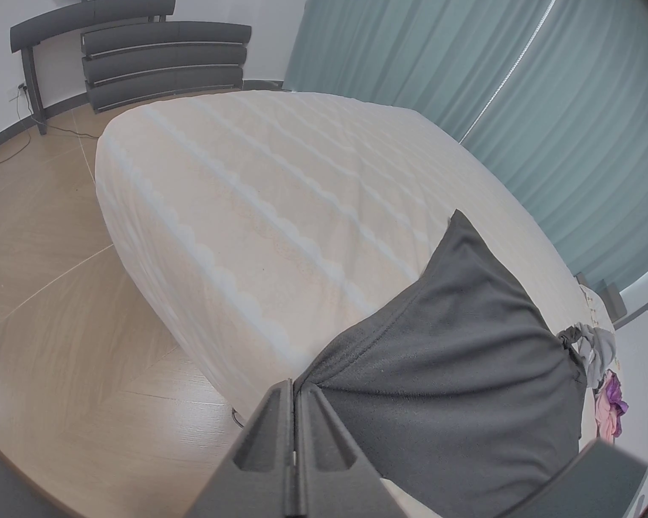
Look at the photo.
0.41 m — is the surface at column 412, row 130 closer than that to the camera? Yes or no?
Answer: No.
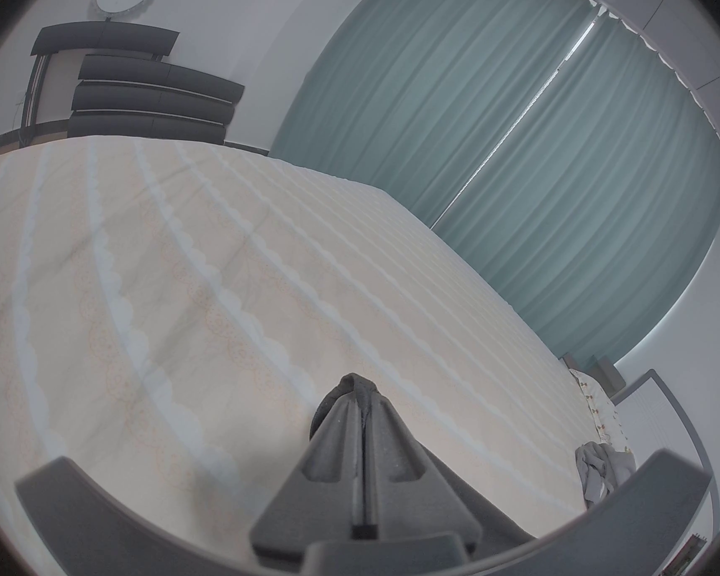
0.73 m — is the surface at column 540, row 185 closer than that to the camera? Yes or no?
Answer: No.
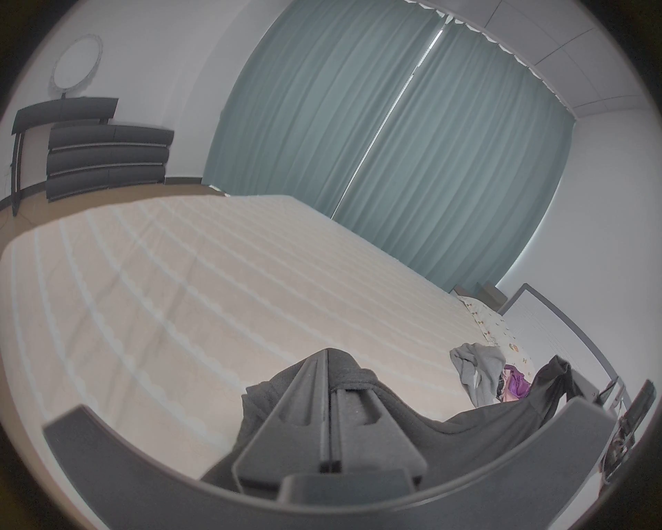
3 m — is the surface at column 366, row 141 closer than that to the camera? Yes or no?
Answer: Yes.
